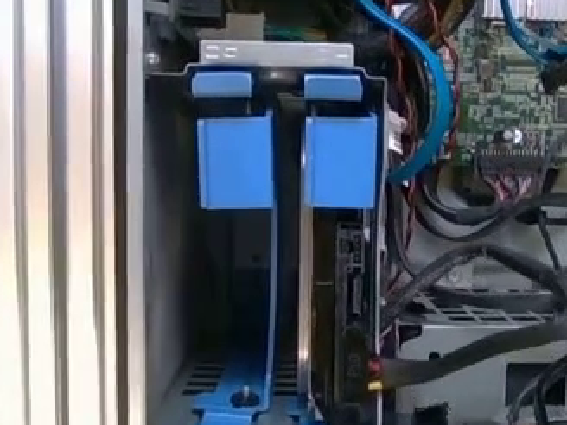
- what is distance of the point at (x=398, y=164) to the camera
[millimeters]
- Estimated at 260 mm.
- Find the depth of the disk. [millimeters]
If it isn't there, say "unknown".
- That's 205 mm.
